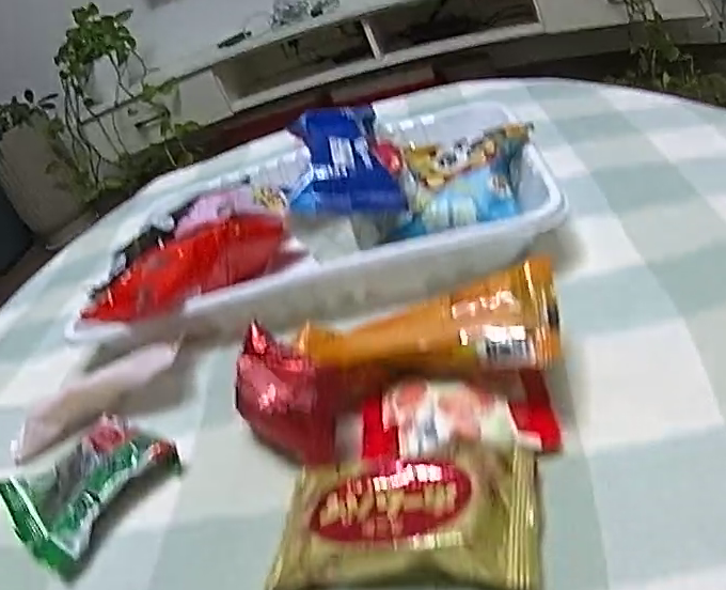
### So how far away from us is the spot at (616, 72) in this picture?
It's roughly 184.6 cm from the lens.

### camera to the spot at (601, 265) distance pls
Close to 28.9 cm.

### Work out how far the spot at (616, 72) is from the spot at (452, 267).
184.7 cm

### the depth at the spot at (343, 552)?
Depth: 18.0 cm.

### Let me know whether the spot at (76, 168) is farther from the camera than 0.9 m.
yes

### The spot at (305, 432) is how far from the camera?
I'd say 22.5 cm.

